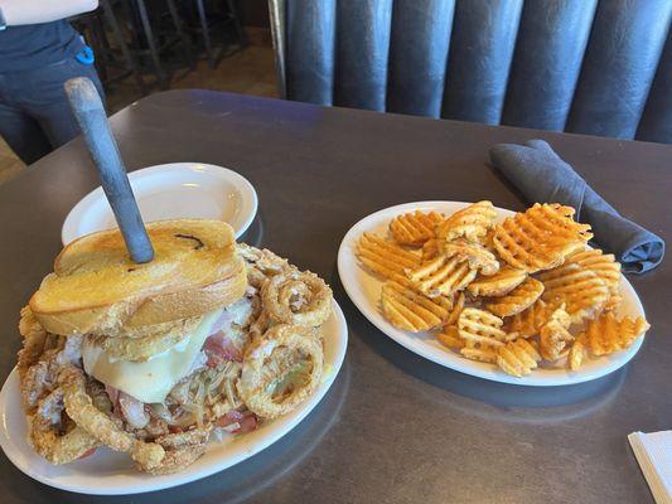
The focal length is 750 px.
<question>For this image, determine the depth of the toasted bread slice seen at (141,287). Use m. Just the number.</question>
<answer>0.492</answer>
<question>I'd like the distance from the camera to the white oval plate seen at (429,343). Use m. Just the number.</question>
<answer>0.583</answer>
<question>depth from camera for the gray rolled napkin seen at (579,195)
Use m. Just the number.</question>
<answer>0.726</answer>
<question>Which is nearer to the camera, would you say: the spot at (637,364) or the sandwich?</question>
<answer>sandwich</answer>
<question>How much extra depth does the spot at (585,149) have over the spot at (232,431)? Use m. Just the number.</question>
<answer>0.325</answer>
